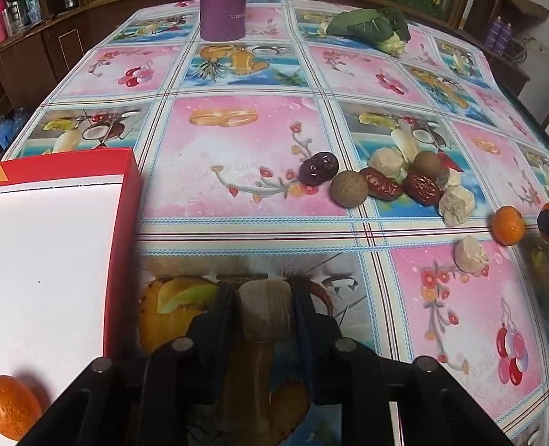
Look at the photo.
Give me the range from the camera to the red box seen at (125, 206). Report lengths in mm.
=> It's about 121 millimetres away.
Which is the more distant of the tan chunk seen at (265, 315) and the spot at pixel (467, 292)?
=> The spot at pixel (467, 292) is further away.
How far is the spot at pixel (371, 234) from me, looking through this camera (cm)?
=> The camera is 15.6 centimetres from the spot at pixel (371, 234).
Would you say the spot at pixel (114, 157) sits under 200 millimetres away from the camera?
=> Yep.
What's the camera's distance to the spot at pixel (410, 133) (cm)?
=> Around 21.8 centimetres.
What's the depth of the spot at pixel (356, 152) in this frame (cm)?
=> Around 19.5 centimetres.
